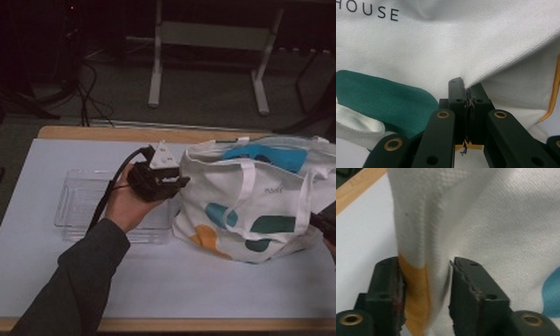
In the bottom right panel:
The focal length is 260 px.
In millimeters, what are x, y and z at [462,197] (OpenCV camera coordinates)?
(4, -17, 88)

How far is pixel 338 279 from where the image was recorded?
31.9 centimetres

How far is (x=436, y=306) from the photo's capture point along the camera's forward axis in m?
0.110

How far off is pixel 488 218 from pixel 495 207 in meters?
0.010

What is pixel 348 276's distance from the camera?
323 mm

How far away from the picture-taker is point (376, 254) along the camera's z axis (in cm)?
35.1

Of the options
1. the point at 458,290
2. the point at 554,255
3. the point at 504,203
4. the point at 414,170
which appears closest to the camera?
the point at 414,170

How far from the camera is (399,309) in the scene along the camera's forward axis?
8.3 cm

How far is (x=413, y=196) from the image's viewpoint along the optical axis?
0.251ft

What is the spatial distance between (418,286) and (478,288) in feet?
0.083

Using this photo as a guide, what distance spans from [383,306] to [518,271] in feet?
0.249

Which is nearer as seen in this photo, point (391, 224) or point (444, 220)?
point (444, 220)

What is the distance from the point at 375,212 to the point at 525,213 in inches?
12.70

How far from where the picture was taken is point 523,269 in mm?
131

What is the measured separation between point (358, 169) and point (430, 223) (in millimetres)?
1528

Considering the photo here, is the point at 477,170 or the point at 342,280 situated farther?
the point at 342,280

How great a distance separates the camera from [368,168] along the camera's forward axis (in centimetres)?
54.0

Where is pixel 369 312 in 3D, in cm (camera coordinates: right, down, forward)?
(-2.3, 1.8, 7.4)

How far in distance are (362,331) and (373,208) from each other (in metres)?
0.381

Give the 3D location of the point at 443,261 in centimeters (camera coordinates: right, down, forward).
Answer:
(-0.2, 0.4, 9.6)

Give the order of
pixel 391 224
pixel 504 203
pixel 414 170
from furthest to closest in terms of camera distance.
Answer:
pixel 391 224
pixel 504 203
pixel 414 170

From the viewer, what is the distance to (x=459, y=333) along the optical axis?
9.5cm
